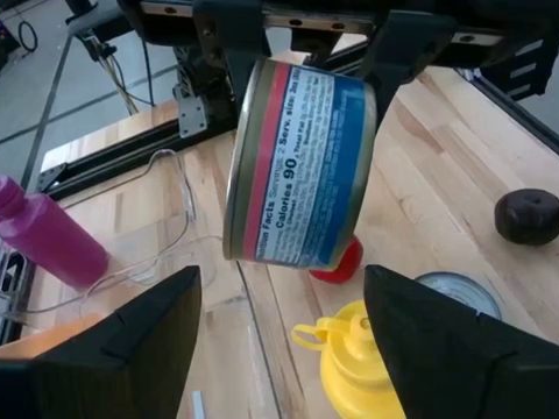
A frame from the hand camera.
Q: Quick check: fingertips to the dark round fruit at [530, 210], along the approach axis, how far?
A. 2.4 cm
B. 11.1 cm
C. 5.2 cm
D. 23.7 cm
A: D. 23.7 cm
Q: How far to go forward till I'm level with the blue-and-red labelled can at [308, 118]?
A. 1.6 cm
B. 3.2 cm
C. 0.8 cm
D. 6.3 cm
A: B. 3.2 cm
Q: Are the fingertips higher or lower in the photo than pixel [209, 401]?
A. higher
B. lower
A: A. higher
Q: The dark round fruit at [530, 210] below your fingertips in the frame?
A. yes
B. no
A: B. no
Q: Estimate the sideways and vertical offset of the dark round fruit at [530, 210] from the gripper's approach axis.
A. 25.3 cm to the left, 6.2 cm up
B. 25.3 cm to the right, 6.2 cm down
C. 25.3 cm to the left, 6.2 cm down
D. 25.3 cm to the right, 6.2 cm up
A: B. 25.3 cm to the right, 6.2 cm down
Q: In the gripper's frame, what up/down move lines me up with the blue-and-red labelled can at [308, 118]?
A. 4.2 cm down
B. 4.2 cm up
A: B. 4.2 cm up
